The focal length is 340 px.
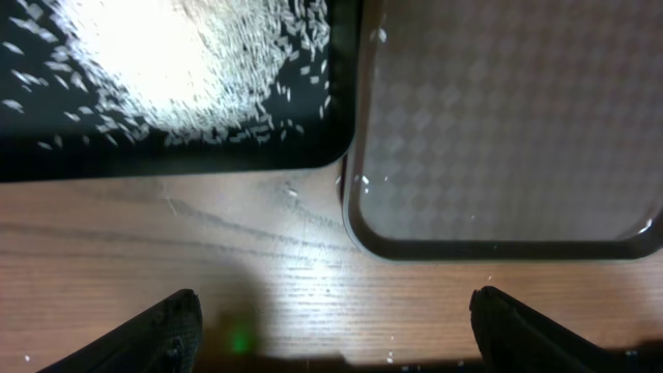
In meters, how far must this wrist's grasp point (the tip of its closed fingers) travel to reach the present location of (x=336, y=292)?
0.182

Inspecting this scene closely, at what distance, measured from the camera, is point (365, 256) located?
263mm

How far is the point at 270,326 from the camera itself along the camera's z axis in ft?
0.890

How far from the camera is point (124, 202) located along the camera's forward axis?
0.223 meters

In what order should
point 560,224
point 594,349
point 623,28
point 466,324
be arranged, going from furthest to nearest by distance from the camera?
point 466,324
point 560,224
point 623,28
point 594,349

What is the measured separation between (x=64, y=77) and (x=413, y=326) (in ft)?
1.011

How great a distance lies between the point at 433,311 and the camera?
290 millimetres

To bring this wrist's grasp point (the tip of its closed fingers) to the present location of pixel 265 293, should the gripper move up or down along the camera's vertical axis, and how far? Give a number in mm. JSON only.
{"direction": "down", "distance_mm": 49}

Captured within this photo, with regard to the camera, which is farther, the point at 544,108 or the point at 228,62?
the point at 544,108

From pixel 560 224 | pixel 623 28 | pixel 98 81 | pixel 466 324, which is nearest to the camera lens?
pixel 98 81

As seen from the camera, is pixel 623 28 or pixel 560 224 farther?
pixel 560 224

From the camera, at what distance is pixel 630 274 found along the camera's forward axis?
309 millimetres

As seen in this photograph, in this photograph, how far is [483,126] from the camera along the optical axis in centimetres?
24.2

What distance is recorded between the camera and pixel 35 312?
0.240m

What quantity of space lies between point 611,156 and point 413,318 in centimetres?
20.7

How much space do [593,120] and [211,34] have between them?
27.7 cm

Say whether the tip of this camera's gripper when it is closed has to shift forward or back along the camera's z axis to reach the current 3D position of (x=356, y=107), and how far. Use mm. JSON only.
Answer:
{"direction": "forward", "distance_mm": 91}

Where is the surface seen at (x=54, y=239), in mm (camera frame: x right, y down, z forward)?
(-189, 36, 225)

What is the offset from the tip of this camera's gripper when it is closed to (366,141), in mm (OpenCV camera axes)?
(23, -65, 137)

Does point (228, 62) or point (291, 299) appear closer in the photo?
point (228, 62)

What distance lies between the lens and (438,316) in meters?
0.292

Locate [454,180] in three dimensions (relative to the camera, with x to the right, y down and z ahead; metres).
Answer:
(0.090, -0.005, 0.252)

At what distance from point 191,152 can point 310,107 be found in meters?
0.082

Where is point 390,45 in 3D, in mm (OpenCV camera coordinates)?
(36, -91, 215)

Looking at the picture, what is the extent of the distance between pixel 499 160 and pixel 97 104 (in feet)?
0.895

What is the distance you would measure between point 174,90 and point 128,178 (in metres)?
0.060

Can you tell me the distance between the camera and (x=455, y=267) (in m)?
0.279
